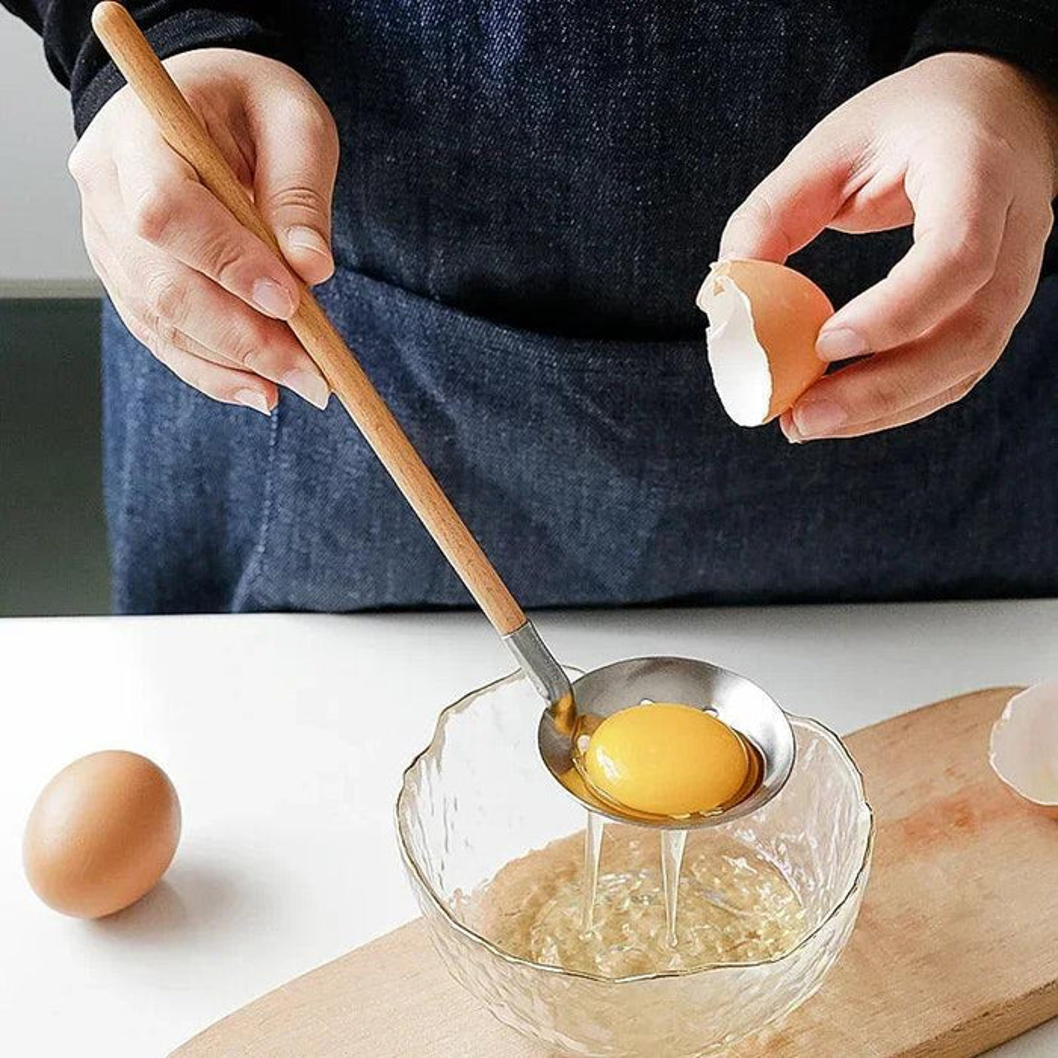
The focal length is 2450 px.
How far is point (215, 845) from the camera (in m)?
0.768
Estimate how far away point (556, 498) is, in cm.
86.8
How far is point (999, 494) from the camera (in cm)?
89.7
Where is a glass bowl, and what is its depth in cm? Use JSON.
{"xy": [528, 813], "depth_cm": 77.3}
